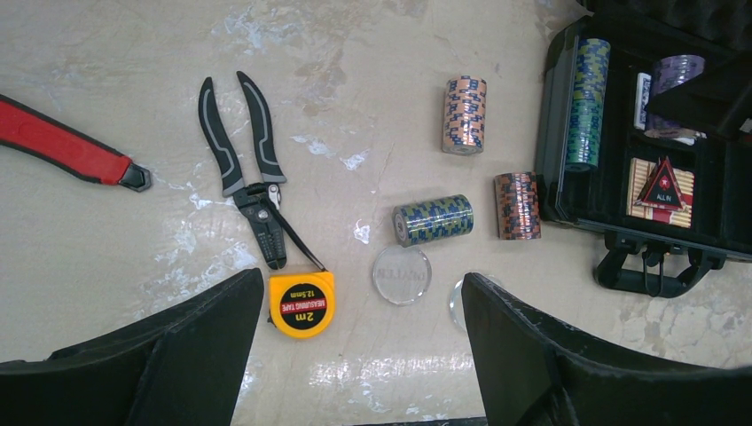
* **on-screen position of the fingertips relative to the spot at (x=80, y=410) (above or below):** above
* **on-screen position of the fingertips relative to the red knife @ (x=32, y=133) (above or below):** below
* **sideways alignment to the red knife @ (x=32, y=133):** left by 10.1 in
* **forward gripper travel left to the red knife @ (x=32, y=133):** 6.1 in
